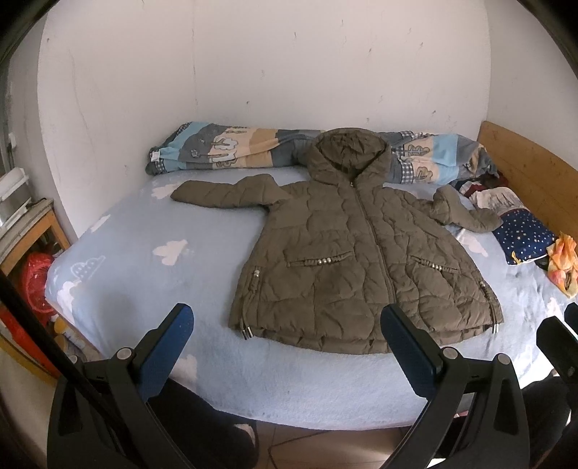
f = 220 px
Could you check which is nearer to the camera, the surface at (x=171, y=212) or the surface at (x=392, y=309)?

The surface at (x=392, y=309).

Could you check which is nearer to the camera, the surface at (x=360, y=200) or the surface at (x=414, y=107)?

The surface at (x=360, y=200).

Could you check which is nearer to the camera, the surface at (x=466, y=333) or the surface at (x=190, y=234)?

The surface at (x=466, y=333).

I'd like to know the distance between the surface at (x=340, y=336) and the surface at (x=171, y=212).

23 inches.

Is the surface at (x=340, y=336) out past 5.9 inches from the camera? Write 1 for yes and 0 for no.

1

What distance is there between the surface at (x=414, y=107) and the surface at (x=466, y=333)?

51 inches.

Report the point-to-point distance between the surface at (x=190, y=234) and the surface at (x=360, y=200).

19 inches.

